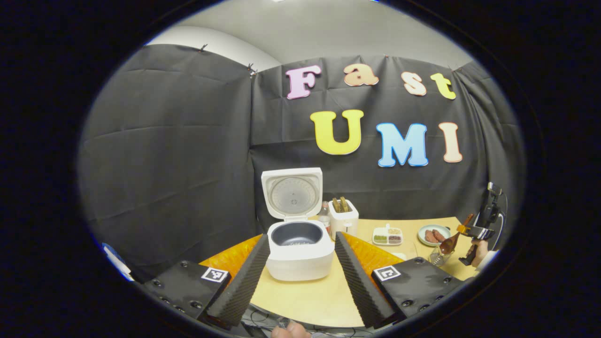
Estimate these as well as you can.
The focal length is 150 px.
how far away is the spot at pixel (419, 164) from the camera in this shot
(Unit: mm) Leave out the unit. 787
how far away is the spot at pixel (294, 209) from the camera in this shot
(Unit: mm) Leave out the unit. 699
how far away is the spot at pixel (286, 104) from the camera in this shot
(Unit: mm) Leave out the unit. 1094
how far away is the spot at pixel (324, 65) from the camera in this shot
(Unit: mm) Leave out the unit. 937
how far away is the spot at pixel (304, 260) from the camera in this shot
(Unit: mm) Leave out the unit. 393
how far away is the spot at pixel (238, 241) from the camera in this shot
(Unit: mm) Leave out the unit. 1019
